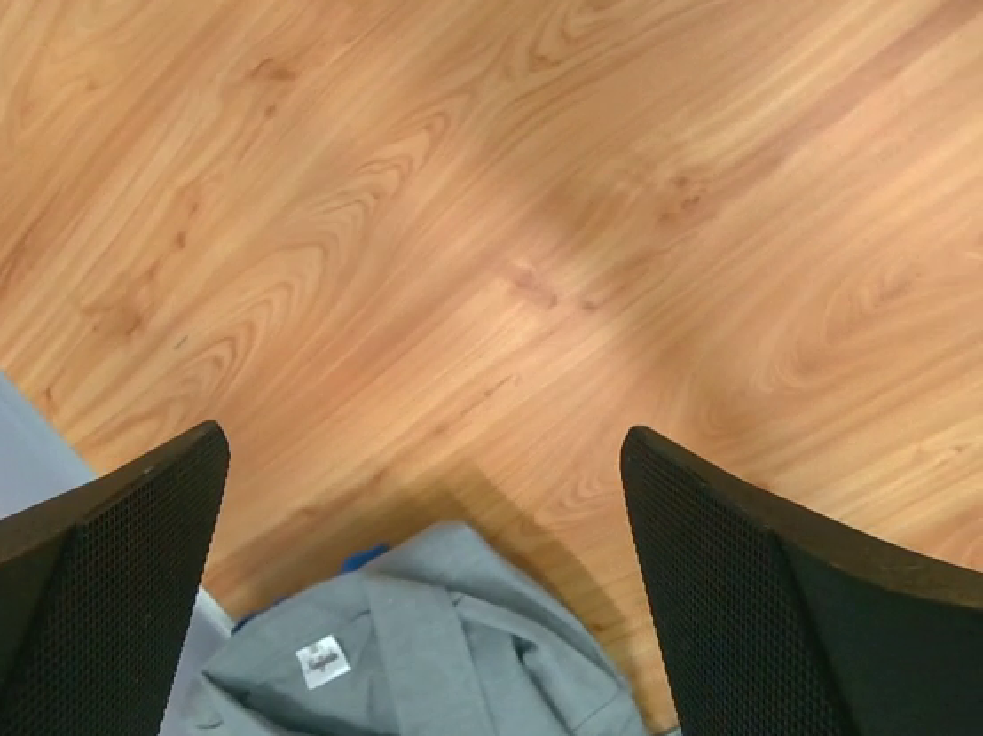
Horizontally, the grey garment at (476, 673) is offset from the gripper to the right.
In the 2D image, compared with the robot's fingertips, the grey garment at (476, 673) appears lower.
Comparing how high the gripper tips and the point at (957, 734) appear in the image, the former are higher.
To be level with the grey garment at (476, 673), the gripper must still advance 1.1in.
